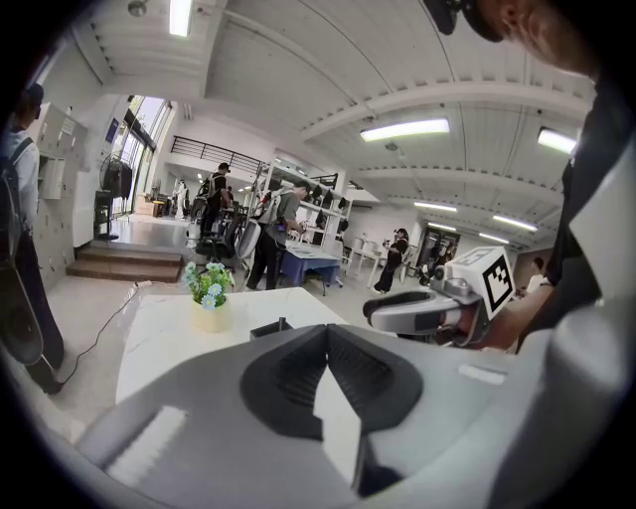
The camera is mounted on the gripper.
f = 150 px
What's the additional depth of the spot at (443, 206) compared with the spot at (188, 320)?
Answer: about 2.9 m
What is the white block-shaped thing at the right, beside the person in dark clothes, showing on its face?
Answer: It shows a black-and-white square marker pattern.
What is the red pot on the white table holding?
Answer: The pot is pale yellow, not red; it holds flowers.
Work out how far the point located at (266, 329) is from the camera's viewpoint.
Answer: about 0.3 m
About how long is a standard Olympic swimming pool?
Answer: 50 metres
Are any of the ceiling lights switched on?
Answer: Yes, several ceiling lights are lit.
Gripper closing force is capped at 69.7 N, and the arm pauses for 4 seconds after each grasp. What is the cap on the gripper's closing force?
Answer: 69.7 N
